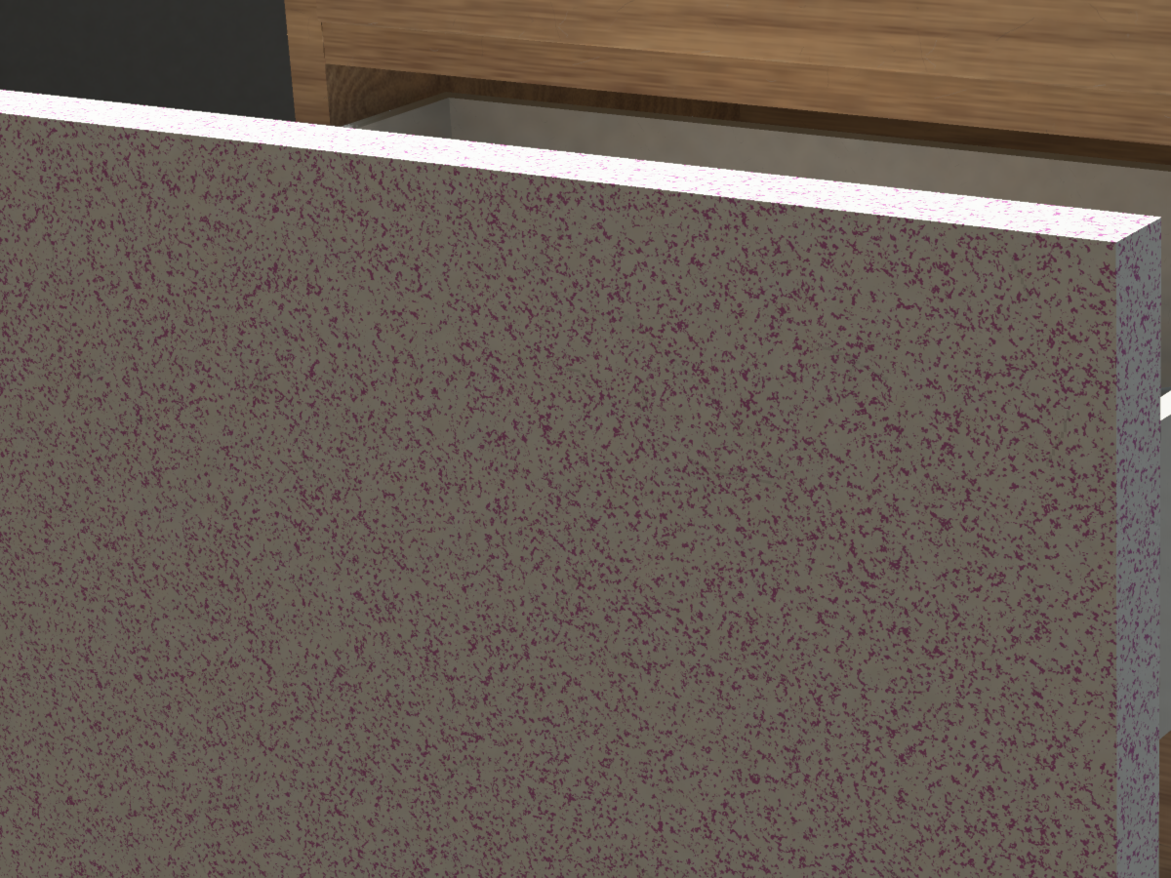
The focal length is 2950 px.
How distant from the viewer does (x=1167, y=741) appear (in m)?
0.97

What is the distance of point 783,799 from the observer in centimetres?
65.5

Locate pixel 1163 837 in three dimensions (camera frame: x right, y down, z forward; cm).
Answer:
(19.3, 13.3, 98.4)

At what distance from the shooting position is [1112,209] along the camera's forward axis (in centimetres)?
99.4

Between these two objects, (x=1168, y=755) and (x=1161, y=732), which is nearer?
(x=1161, y=732)

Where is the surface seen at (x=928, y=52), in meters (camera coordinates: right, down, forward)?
(0.110, -0.124, 0.948)

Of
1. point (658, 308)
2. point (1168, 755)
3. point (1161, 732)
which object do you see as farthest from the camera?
point (1168, 755)

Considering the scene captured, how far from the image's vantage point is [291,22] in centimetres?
112.4

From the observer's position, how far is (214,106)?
458.2cm

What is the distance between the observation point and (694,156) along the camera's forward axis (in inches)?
42.97

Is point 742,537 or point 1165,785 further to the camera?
point 1165,785

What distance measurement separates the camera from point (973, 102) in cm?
95.7

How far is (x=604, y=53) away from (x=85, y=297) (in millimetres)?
343

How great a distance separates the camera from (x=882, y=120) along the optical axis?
131.2 centimetres

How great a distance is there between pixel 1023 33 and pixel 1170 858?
28.6 cm

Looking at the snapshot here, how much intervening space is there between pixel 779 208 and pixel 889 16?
36.1 centimetres

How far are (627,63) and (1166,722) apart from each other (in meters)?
0.36

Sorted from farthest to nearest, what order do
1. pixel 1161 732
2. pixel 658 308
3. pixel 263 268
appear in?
1. pixel 1161 732
2. pixel 263 268
3. pixel 658 308

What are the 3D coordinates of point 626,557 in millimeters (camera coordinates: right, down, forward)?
(9, 27, 661)

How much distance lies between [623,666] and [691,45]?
381 millimetres

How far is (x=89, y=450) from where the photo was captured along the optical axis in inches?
29.78

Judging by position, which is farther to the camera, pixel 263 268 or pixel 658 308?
pixel 263 268

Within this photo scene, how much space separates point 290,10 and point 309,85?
29 mm
